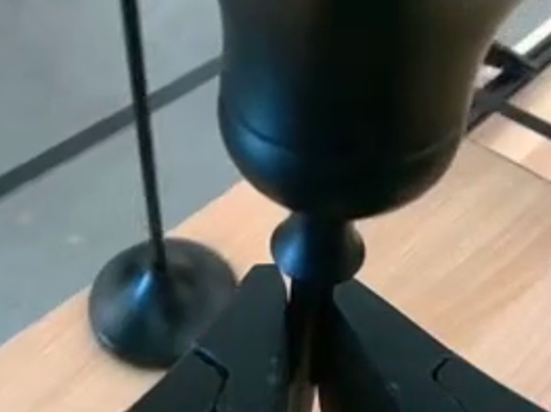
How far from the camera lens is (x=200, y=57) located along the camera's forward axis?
216.8 centimetres

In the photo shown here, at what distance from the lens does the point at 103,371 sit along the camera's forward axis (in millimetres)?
293

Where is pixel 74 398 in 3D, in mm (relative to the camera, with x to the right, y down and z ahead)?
(-84, 80, 282)

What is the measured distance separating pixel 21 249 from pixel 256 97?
164.6 centimetres

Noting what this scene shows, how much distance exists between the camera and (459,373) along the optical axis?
7.2 cm

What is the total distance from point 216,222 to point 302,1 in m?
0.29

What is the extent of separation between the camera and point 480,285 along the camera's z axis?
333mm

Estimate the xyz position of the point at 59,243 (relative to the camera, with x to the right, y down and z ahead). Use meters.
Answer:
(-0.523, 0.091, 1.618)

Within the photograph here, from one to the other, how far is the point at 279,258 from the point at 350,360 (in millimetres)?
22

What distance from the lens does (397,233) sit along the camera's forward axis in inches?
13.93

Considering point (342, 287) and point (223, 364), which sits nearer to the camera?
point (223, 364)

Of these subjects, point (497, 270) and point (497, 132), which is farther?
point (497, 132)

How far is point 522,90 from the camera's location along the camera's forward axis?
0.69 m

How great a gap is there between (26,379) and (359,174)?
24.9cm

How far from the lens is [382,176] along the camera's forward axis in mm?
81

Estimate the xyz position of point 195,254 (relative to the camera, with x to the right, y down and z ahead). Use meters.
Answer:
(-0.039, 0.023, 0.325)

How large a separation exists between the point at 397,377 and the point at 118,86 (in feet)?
6.81

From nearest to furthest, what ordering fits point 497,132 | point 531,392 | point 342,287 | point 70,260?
point 342,287, point 531,392, point 497,132, point 70,260

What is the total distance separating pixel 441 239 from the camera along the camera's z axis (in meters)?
0.35

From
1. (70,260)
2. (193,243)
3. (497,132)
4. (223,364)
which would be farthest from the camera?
(70,260)

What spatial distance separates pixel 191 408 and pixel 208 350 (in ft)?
0.04

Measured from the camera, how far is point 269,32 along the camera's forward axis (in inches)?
2.78

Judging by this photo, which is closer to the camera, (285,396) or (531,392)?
(285,396)
